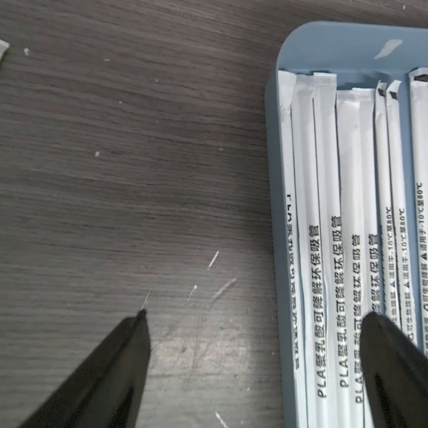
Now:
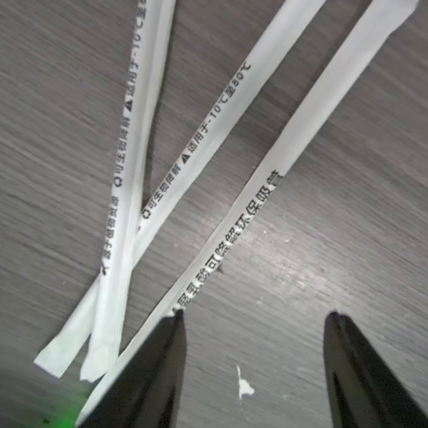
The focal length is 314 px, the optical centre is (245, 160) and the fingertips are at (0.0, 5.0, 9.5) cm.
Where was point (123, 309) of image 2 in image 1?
out of view
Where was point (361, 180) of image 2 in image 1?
[31, 199]
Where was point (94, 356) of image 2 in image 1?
out of view
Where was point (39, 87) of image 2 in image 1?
out of view
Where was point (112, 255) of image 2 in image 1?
out of view
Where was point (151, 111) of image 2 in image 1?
out of view
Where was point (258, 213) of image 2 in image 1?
out of view
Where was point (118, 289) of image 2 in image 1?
out of view
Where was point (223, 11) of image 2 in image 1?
out of view
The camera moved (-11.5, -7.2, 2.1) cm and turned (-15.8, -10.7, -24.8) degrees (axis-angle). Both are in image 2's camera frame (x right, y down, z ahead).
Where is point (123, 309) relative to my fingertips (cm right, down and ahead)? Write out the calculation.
Same point in image 1: out of view, so can't triangulate
Depth: about 14.3 cm
Right of the camera: about -5.6 cm
Down from the camera: about 6.4 cm
Offset = (right, down, depth) - fingertips = (-5.6, 6.4, 14.3) - (0.0, 5.0, 9.5) = (-5.6, 1.4, 4.8) cm
Between the fingers? no
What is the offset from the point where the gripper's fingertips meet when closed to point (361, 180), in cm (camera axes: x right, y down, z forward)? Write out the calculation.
Same point in image 1: (31, 199)
Lens distortion: small
With the camera's turn undone = (31, 199) rotated by (15.8, 10.7, 24.8) degrees = (121, 38)
Shift in x = 121 - 361 = -240 px
Pixels from centre = 121 - 245 = -124 px
Depth = (focal length * move right - pixels from centre * move ahead) / shift = (314 * (-11.5) - (-124) * 2.1) / (-240) = (-3611 - (-260.4)) / (-240) = -3350.6 / (-240) = 14.0 cm
Right of the camera = (x - centre x) * depth / focal length = (361 - 245) * 14.0 / 314 = 5.2 cm
Down from the camera = (y - centre y) * depth / focal length = (180 - 160) * 14.0 / 314 = 0.9 cm
Offset = (right, down, depth) - fingertips = (5.2, 0.9, 14.0) - (0.0, 5.0, 9.5) = (5.2, -4.1, 4.5) cm
Between the fingers? no
